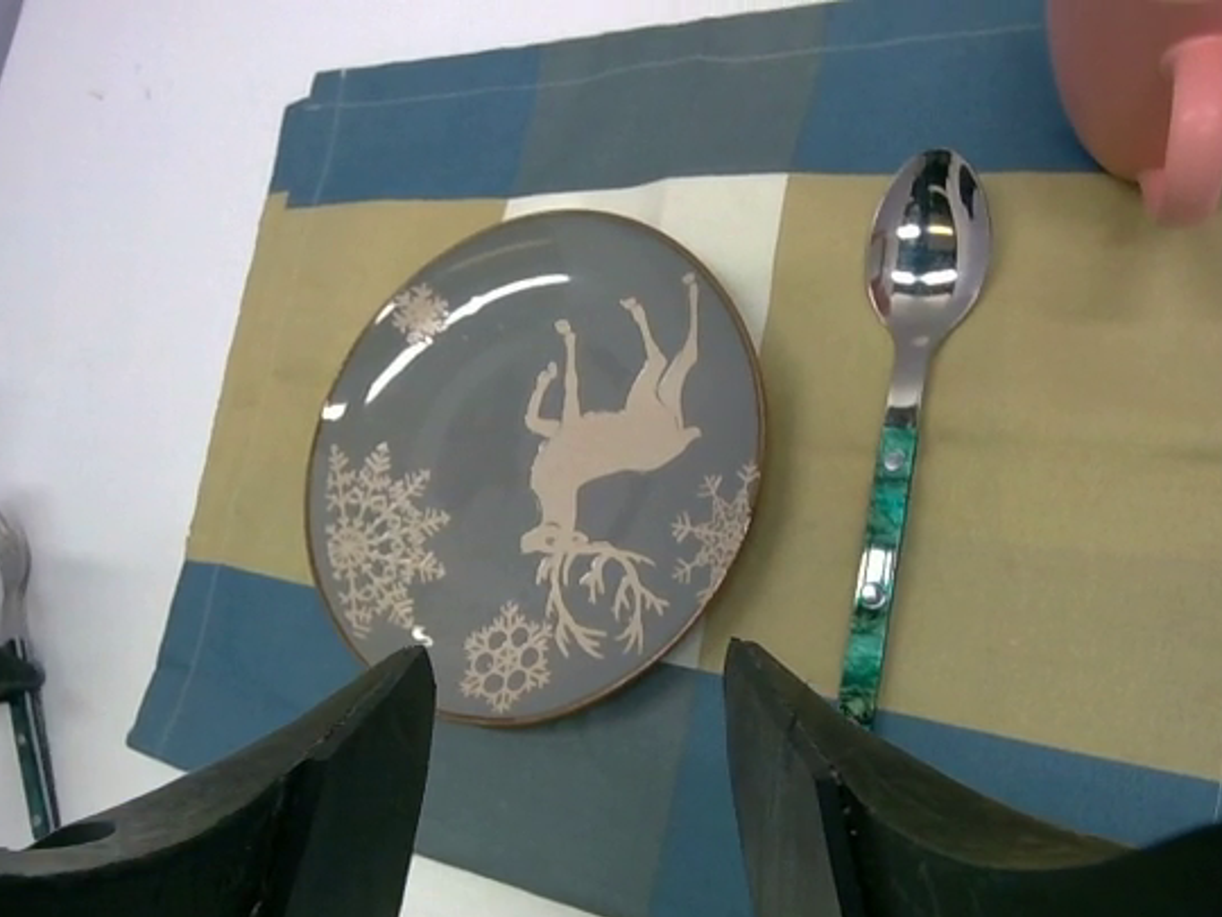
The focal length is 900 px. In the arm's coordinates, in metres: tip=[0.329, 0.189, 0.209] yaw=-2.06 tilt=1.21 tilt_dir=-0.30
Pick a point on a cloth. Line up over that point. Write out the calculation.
Cloth: pixel (1094, 657)
Spot straight below the gripper: (827, 742)
Error right in the picture ≈ 0.084 m
Error up in the picture ≈ 0.021 m
Picture right, in the arm's axes = (cos(yaw), sin(yaw)) = (cos(-2.06), sin(-2.06)) = (-0.470, -0.883)
Picture up, in the arm's axes = (-sin(yaw), cos(yaw)) = (0.883, -0.470)
Move = error right * picture right + error up * picture up = 0.084 * (-0.470, -0.883) + 0.021 * (0.883, -0.470) = (-0.021, -0.084) m
Goal = tip + move = (0.329, 0.189) + (-0.021, -0.084) = (0.308, 0.105) m
Length of the move = sqrt((-0.021)^2 + (-0.084)^2) = 0.087 m
Lined up already (within 0.02 m)? 0.087 >= 0.02, so no
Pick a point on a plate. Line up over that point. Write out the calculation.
Plate: pixel (537, 465)
Spot straight below the gripper: (827, 742)
Error right in the picture ≈ -0.109 m
Error up in the picture ≈ 0.117 m
Picture right, in the arm's axes = (cos(yaw), sin(yaw)) = (cos(-2.06), sin(-2.06)) = (-0.470, -0.883)
Picture up, in the arm's axes = (-sin(yaw), cos(yaw)) = (0.883, -0.470)
Move = error right * picture right + error up * picture up = -0.109 * (-0.470, -0.883) + 0.117 * (0.883, -0.470) = (0.155, 0.041) m
Goal = tip + move = (0.329, 0.189) + (0.155, 0.041) = (0.484, 0.230) m
Length of the move = sqrt(0.155^2 + 0.041^2) = 0.160 m
Lined up already (within 0.02 m)? 0.160 >= 0.02, so no
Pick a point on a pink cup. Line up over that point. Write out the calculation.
Pink cup: pixel (1175, 89)
Spot straight below the gripper: (827, 742)
Error right in the picture ≈ 0.118 m
Error up in the picture ≈ 0.147 m
Picture right, in the arm's axes = (cos(yaw), sin(yaw)) = (cos(-2.06), sin(-2.06)) = (-0.470, -0.883)
Picture up, in the arm's axes = (-sin(yaw), cos(yaw)) = (0.883, -0.470)
Move = error right * picture right + error up * picture up = 0.118 * (-0.470, -0.883) + 0.147 * (0.883, -0.470) = (0.074, -0.173) m
Goal = tip + move = (0.329, 0.189) + (0.074, -0.173) = (0.403, 0.016) m
Length of the move = sqrt(0.074^2 + (-0.173)^2) = 0.188 m
Lined up already (within 0.02 m)? 0.188 >= 0.02, so no
